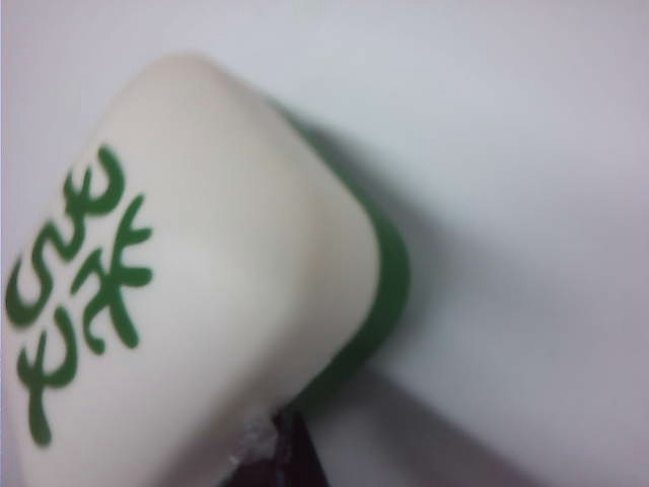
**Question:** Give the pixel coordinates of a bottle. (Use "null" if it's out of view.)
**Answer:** null

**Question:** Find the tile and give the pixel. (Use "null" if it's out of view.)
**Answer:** (192, 283)

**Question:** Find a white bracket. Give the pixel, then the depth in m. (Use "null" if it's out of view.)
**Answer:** null

